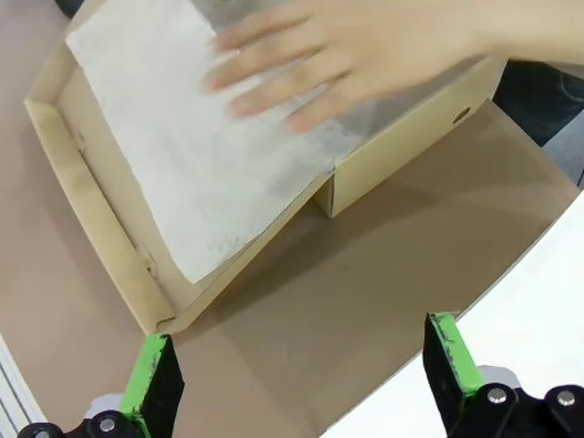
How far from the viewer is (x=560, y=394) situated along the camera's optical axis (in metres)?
0.089

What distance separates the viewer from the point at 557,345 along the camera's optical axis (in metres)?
0.374

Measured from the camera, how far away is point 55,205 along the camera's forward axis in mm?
477

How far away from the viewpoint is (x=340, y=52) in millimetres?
279

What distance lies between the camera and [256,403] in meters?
0.398

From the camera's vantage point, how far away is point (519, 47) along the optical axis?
0.281m

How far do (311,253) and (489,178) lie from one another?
0.203m

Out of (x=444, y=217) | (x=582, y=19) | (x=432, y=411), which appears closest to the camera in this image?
(x=582, y=19)

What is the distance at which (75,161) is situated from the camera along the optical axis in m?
0.477

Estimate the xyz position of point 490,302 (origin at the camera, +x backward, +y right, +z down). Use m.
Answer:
(-0.276, 0.127, 0.054)

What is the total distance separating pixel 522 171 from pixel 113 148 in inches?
17.42

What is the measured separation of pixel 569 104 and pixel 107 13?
26.98 inches

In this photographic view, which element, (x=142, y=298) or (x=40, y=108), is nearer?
(x=142, y=298)

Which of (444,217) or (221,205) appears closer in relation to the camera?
(221,205)

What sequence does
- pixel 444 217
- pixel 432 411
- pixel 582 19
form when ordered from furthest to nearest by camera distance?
pixel 444 217 > pixel 432 411 > pixel 582 19

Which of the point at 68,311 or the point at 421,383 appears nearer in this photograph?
the point at 421,383

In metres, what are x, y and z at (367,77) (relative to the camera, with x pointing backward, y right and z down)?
(-0.283, 0.047, -0.089)

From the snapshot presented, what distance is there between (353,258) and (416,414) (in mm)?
158

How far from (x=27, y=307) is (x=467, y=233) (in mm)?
465

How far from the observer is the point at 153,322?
403 mm

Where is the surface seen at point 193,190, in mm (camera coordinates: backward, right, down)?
(-412, -89, -26)

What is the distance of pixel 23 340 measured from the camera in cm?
42.7

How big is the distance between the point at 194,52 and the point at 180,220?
15.6 centimetres
